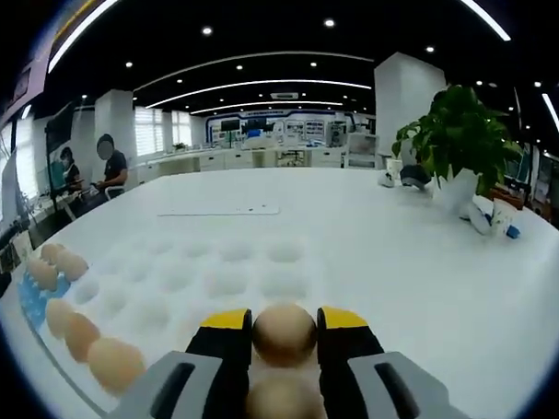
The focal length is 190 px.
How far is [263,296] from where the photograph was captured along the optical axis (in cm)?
14.3

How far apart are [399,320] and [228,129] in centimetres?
607.8

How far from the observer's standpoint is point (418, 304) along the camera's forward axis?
0.145 metres

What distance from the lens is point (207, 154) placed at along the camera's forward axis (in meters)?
2.592

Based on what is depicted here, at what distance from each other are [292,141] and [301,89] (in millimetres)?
3290

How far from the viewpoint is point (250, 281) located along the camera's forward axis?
0.525ft

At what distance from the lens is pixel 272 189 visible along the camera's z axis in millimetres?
563

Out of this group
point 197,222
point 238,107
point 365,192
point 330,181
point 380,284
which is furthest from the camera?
point 238,107

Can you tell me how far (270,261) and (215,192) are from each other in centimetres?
42.3

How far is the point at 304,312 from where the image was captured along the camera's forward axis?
0.098 meters

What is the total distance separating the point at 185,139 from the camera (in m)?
5.748

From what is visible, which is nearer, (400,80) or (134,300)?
(134,300)

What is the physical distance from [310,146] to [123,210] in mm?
2806

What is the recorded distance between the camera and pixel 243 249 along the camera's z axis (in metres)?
0.210

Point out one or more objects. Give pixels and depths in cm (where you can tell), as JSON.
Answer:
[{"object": "egg", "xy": [283, 333], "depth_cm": 8.5}, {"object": "white tray", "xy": [215, 277], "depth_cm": 16.3}, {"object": "potted plant", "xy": [460, 138]}]

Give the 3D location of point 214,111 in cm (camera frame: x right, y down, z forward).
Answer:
(-219.3, -329.0, 568.0)

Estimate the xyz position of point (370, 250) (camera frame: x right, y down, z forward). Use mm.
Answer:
(129, 57, 250)

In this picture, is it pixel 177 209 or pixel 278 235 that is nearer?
pixel 278 235
